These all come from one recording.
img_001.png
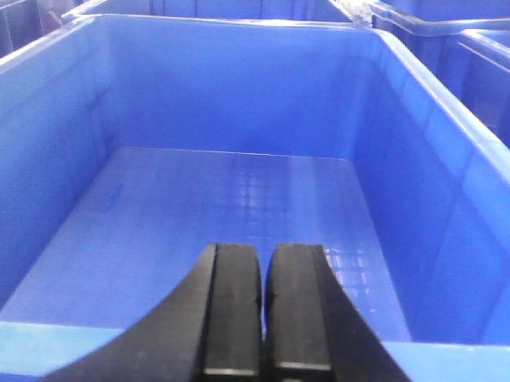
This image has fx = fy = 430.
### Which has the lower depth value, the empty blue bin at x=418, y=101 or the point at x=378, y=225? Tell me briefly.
The empty blue bin at x=418, y=101 sits closer.

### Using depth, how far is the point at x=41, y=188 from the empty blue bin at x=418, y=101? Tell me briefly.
My estimate is 31.2 centimeters.

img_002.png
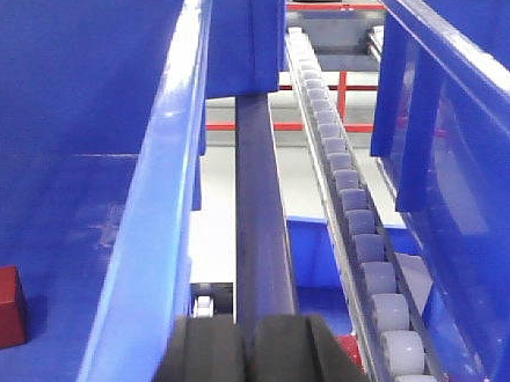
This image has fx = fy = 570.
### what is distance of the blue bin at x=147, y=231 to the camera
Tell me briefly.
That's 16.3 centimeters.

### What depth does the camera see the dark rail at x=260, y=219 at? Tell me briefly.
It's roughly 44.6 centimeters from the lens.

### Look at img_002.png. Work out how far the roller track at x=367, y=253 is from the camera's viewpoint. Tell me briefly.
Approximately 46.0 centimeters.

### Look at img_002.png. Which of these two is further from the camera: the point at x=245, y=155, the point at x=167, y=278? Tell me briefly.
The farther one is the point at x=245, y=155.

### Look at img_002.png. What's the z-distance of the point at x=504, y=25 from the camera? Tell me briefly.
Maybe 51.0 centimeters.

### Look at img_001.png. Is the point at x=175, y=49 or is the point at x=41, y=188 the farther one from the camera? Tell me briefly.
The point at x=175, y=49, I'd say.

